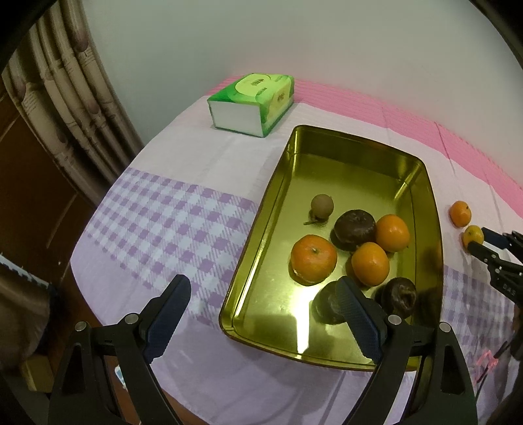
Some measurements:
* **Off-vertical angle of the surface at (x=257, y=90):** 86°
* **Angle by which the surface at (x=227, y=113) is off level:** 88°
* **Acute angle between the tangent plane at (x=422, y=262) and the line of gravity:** 2°
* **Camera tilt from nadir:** 33°
